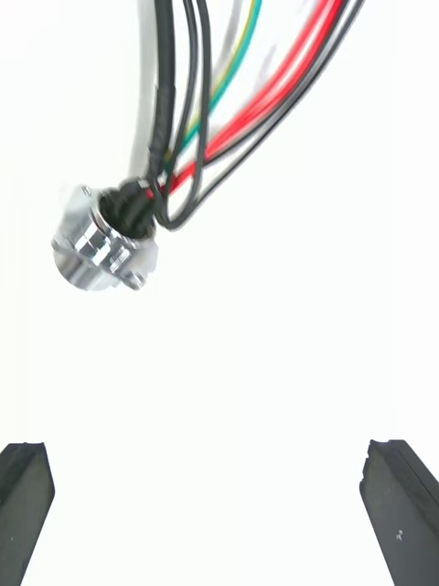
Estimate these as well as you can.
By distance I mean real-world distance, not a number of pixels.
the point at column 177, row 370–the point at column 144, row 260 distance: 6.5 centimetres.
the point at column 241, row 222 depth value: 14.1 centimetres.
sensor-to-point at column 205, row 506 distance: 23.0 centimetres.
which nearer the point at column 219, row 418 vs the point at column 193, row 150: The point at column 193, row 150.
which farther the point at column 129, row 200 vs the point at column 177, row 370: The point at column 177, row 370.
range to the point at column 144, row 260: 13.1 centimetres.
